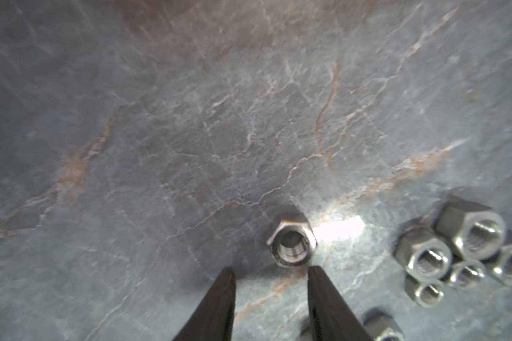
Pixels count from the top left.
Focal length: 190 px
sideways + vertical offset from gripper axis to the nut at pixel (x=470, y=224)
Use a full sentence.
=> The alignment correction needed for the nut at pixel (x=470, y=224) in the gripper frame is 96mm right and 24mm up.
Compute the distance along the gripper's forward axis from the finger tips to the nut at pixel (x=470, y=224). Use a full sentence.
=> The approach-axis offset between the TCP and the nut at pixel (x=470, y=224) is 8mm.
